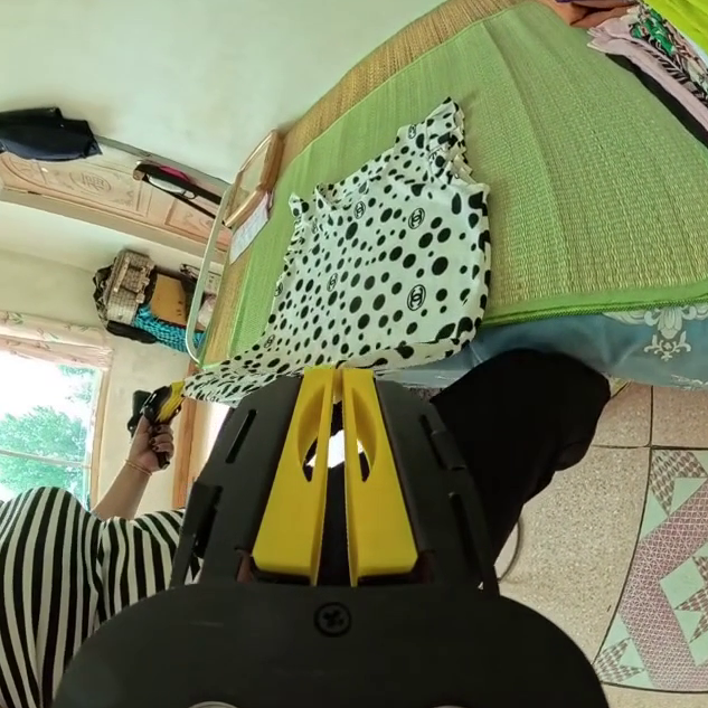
The distance between the lens and point (x=88, y=288) is 2.596 m.
Along the camera's viewing axis, point (x=557, y=179) is 0.325 m out.
A string stretched from point (x=557, y=179) to point (x=506, y=315) would measure 0.202 m.
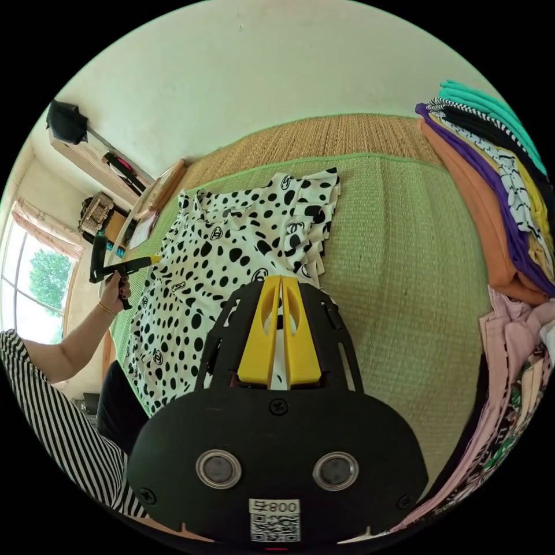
The distance between the lens and point (x=300, y=195) is 0.278 m.
Along the camera's viewing axis, point (x=326, y=201) is 0.259 m out.
A string stretched from point (x=289, y=261) to point (x=326, y=201) would measure 0.129 m.
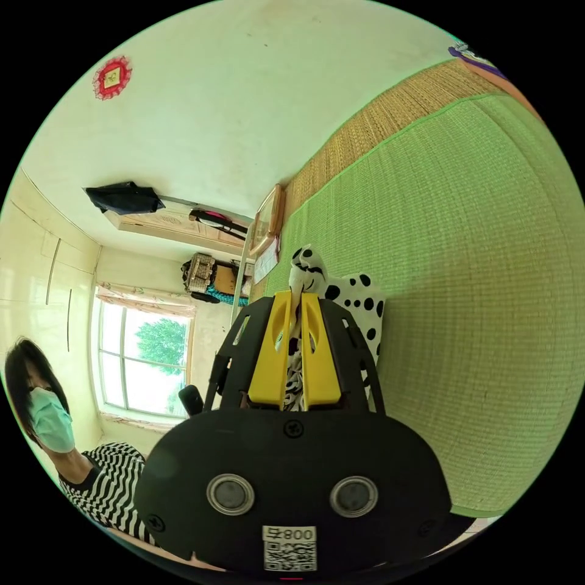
The distance between the lens and point (x=233, y=187) is 0.966 m.
Along the camera's viewing axis, point (x=225, y=315) is 3.280 m out.
A string stretched from point (x=233, y=187) to point (x=154, y=370) would measure 3.874 m.
